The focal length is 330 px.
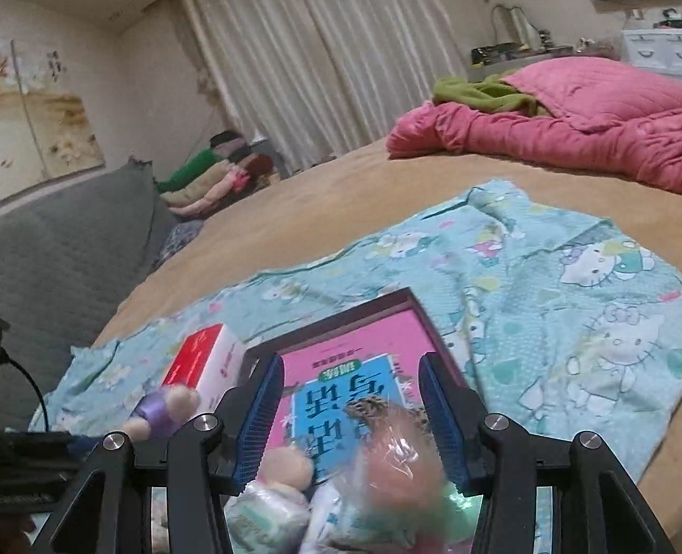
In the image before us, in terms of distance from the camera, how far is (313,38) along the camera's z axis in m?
2.286

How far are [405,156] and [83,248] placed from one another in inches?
51.04

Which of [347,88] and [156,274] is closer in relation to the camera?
[156,274]

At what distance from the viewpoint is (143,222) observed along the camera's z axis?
1476 millimetres

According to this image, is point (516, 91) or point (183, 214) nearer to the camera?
point (516, 91)

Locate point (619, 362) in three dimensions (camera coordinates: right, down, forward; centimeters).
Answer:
(23.1, 7.2, 19.2)

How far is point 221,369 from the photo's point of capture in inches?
13.64

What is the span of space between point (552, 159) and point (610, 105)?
203 mm

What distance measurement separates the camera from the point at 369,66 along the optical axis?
8.066ft

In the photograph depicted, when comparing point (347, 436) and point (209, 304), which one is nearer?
point (347, 436)

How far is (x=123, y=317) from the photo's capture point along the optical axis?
890 millimetres

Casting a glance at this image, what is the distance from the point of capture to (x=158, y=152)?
2490 millimetres

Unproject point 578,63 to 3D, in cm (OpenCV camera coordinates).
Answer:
(71.1, -64.8, 63.1)

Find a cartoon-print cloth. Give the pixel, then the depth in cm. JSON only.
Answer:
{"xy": [597, 293], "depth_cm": 26.3}

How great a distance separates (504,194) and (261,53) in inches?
106.05

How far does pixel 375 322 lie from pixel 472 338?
0.136 metres

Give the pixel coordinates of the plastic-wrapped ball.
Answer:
(396,463)

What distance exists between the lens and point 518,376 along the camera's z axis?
24.3 cm

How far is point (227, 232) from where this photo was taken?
1.232 meters
